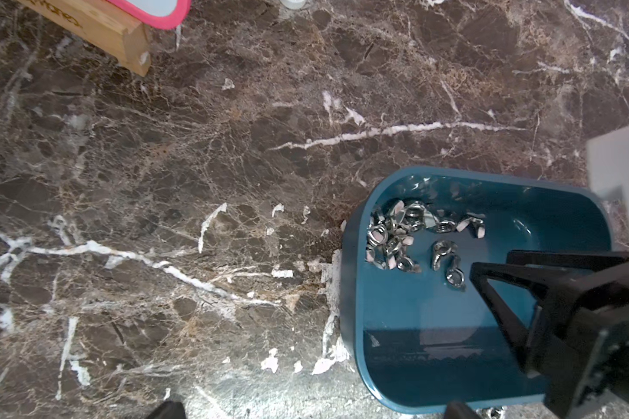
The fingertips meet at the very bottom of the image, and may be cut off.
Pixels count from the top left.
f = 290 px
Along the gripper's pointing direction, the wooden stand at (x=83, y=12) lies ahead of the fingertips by 0.14 m.
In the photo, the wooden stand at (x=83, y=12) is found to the left of the gripper.
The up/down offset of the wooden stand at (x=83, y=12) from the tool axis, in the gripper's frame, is 0.13 m up.
